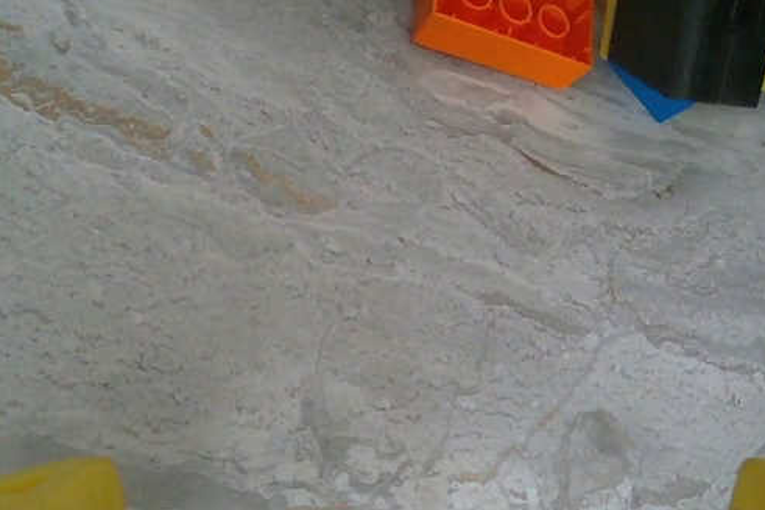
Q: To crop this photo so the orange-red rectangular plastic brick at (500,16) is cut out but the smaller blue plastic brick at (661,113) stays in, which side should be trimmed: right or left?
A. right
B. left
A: B
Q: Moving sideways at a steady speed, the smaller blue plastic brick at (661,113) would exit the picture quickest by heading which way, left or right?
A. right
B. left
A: A
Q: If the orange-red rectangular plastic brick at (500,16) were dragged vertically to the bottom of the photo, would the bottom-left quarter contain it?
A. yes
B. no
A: B
